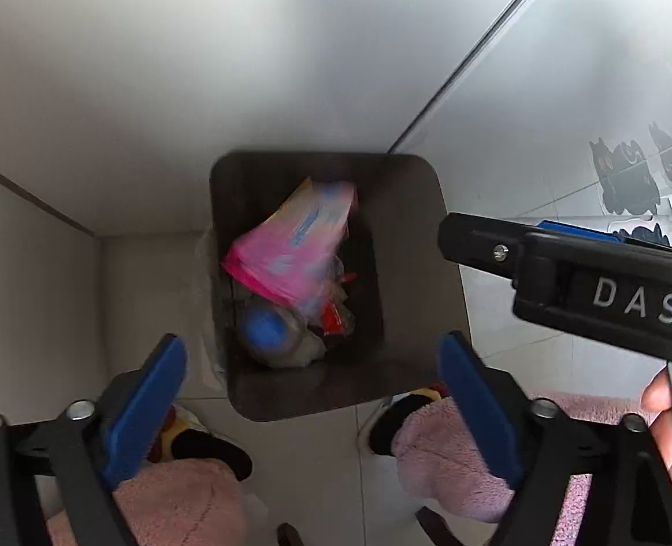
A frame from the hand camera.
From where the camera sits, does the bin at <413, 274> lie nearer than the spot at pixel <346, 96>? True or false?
False.

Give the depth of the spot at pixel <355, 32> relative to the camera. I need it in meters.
About 0.145 meters.

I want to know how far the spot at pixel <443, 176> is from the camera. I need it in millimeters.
About 370 millimeters.

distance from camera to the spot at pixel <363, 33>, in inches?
About 5.7 inches.

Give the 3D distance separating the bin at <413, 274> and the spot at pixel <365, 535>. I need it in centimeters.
About 59.5 centimeters.

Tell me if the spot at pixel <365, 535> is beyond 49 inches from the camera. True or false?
False.

